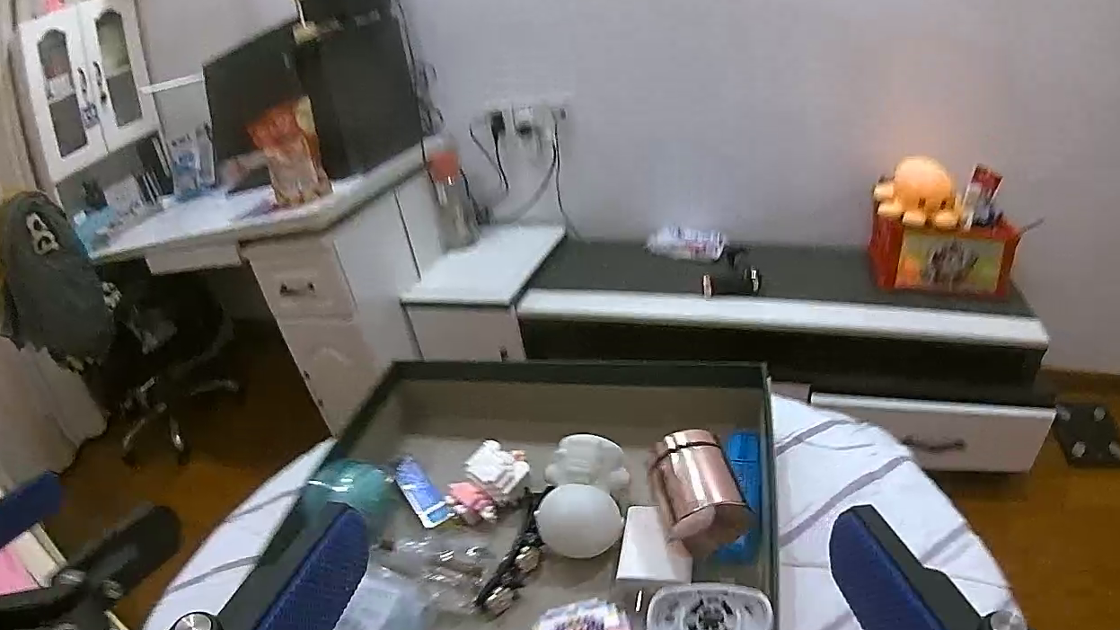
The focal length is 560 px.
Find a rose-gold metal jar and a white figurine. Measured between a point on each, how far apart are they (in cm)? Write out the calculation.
Rose-gold metal jar: pixel (696, 489), depth ≈ 26.7 cm
White figurine: pixel (586, 458), depth ≈ 31.0 cm
Difference across the image ≈ 5.6 cm
Depth difference = 31.0 − 26.7 = 4.3 cm
Distance = √(difference across the image² + depth difference²) = √(5.6² + 4.3²) = 7.1 cm
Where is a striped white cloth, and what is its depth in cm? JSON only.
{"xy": [873, 483], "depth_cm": 32.3}
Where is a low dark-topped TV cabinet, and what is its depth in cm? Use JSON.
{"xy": [785, 297], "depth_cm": 112.1}
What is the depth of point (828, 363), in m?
1.07
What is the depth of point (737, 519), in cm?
26.4
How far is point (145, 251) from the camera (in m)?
1.25
